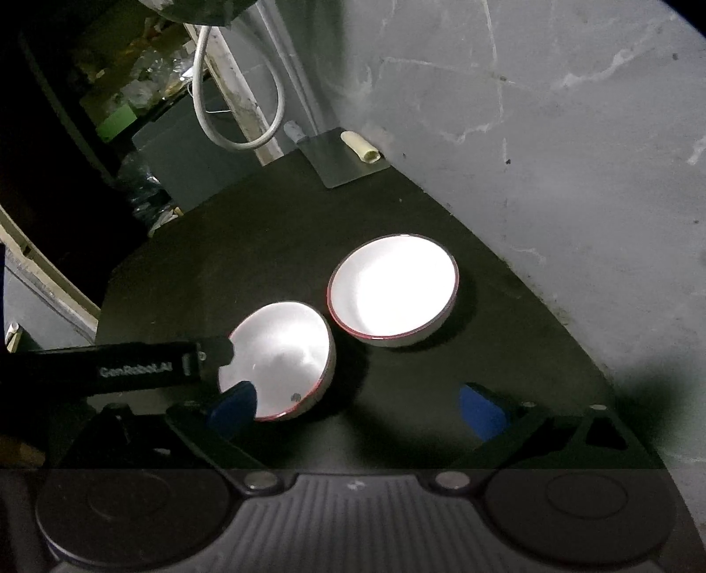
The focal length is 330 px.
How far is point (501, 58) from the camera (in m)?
0.114
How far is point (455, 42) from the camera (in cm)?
13.3
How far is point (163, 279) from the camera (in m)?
0.362
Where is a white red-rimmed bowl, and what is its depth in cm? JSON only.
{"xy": [391, 293], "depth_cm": 21.8}
